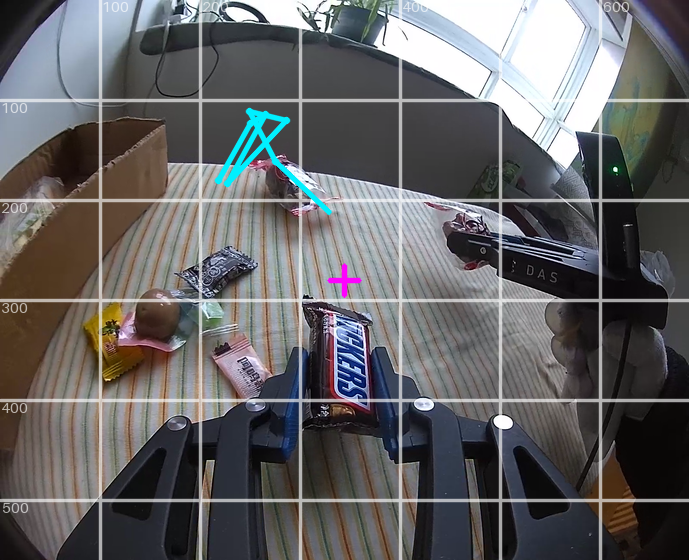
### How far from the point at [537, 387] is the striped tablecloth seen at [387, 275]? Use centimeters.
17.3

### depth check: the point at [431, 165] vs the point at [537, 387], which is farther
point at [431, 165]

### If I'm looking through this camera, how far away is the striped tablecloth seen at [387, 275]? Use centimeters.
20.7

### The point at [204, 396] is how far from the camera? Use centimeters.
10.9

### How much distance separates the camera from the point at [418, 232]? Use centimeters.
26.6

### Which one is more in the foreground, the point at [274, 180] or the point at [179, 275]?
point at [179, 275]

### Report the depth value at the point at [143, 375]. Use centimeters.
10.3

